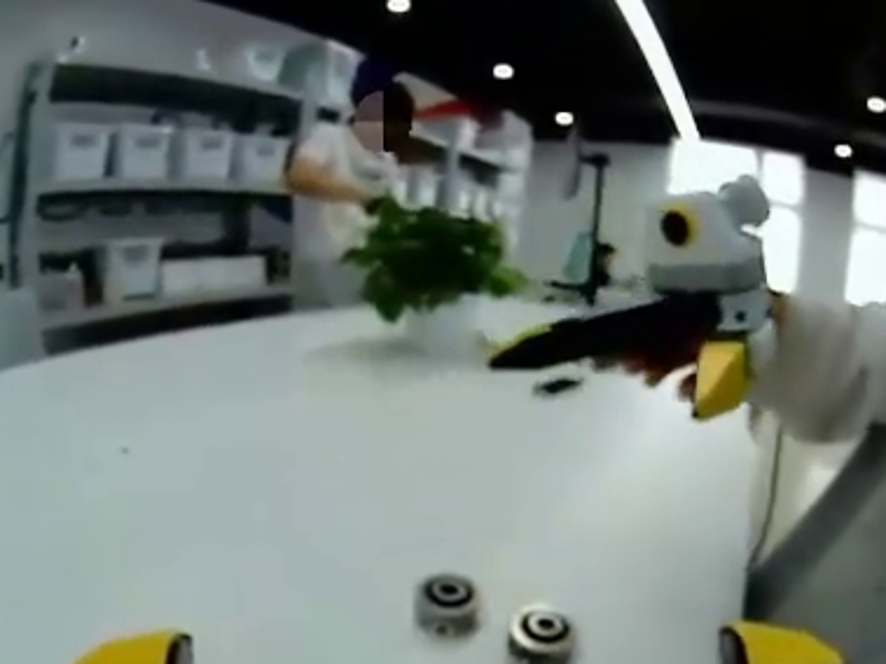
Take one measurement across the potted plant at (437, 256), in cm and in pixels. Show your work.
True size ≈ 26.5 cm
Edge pixels: (382, 317), (474, 217)
Size in pixels = √((474 - 382)² + (317 - 217)²) = 136 px
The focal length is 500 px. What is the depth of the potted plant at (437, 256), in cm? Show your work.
Distance = focal length · true size / size in pixels = 500 · 26.5 / 136 = 97.4 cm
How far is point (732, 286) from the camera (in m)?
0.26
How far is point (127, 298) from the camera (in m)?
1.97
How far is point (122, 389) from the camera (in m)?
0.66
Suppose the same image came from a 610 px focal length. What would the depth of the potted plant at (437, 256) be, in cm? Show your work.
Distance = focal length · true size / size in pixels = 610 · 26.5 / 136 = 118.9 cm
